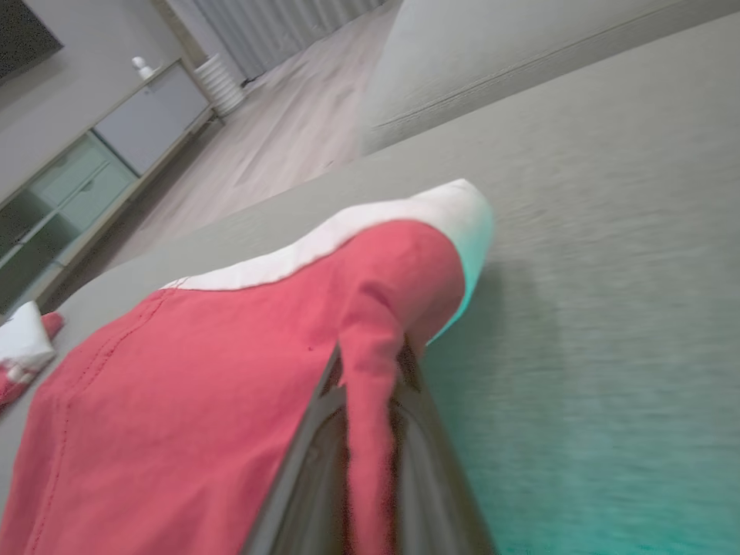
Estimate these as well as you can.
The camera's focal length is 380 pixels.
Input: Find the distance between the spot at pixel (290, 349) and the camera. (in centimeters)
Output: 11.3
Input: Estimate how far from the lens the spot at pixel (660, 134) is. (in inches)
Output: 5.9
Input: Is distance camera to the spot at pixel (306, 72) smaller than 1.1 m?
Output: No.
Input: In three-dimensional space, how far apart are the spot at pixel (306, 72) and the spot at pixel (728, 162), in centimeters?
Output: 293.5
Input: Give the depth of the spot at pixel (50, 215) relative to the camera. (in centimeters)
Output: 173.7
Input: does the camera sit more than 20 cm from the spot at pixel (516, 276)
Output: No.
